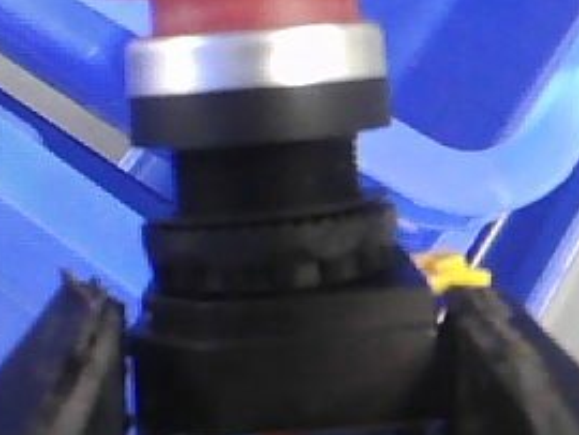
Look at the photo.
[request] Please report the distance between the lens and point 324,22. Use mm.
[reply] 107 millimetres
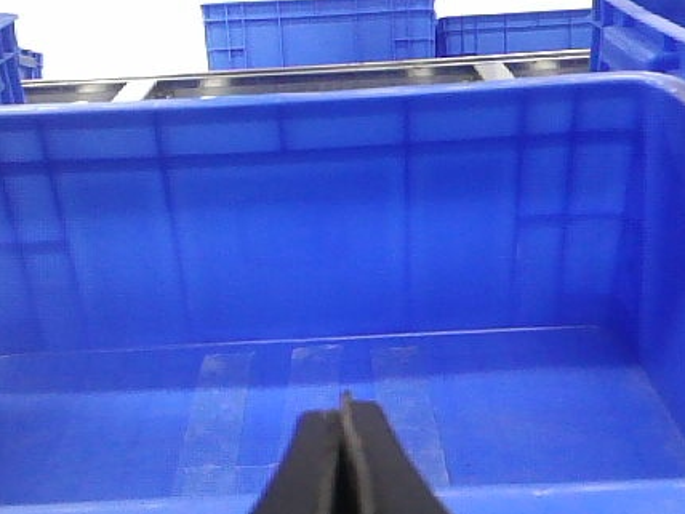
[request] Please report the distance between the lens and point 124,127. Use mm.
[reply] 438 millimetres
